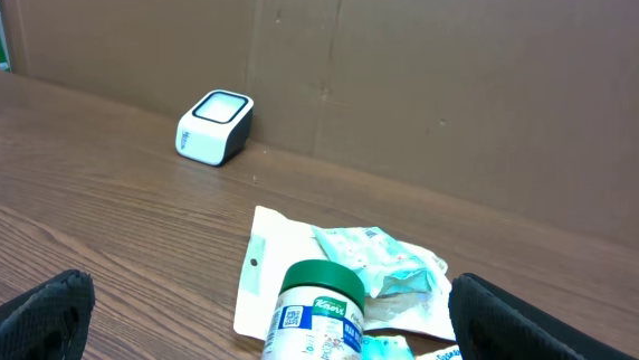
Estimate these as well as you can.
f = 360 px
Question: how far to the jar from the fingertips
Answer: 16.1 centimeters

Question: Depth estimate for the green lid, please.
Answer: 26.7 centimeters

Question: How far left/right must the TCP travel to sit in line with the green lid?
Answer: Right: 2.4 centimeters

